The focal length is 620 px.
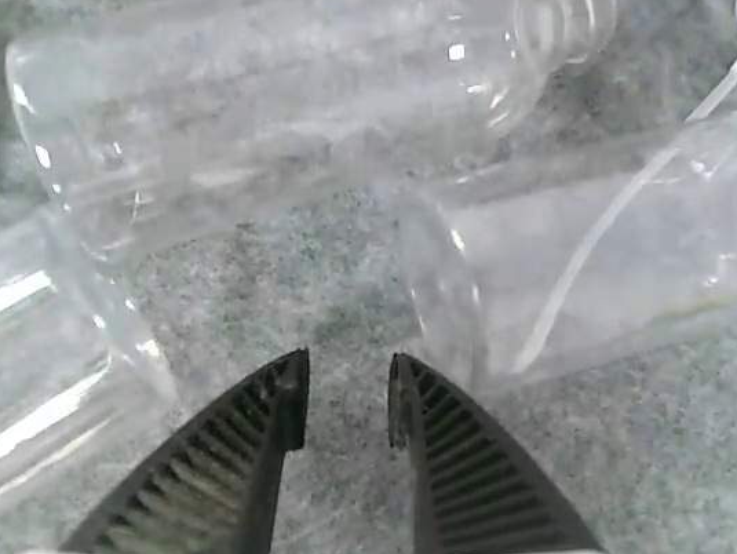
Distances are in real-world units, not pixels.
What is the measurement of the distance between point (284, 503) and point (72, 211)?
0.257ft

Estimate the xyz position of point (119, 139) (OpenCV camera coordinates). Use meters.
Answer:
(-0.055, -0.030, 0.139)

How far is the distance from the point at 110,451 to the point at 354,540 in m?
0.06

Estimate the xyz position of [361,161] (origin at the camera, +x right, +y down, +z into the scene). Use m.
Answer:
(-0.002, -0.026, 0.142)

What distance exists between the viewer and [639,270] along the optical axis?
5.75 inches

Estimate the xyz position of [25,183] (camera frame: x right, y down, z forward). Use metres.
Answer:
(-0.074, -0.020, 0.136)

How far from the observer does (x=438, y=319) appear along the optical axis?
141mm

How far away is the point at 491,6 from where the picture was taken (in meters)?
0.15

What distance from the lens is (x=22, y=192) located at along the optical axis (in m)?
0.14

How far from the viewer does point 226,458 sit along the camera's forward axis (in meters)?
0.10

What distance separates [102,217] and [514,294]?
94mm

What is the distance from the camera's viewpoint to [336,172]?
142mm

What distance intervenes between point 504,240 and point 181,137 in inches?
3.04

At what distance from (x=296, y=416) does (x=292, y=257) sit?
0.04 metres

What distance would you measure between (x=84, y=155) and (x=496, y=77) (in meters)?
0.10

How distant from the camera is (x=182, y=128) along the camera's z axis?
140 mm

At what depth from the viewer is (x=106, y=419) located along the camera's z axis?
0.437 ft

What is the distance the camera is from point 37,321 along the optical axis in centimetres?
13.4
